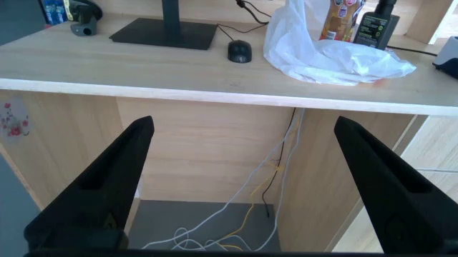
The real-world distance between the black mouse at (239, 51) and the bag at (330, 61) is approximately 17 cm.
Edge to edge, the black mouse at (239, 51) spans 5 cm.
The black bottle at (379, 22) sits 48 cm from the camera.
